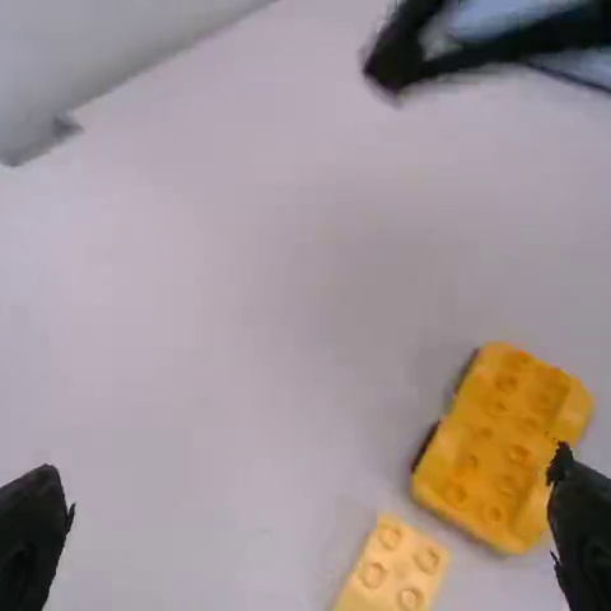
How far away is the small yellow block seen at (401, 567) from the hand's fingertips? Round it. Answer: 5 inches
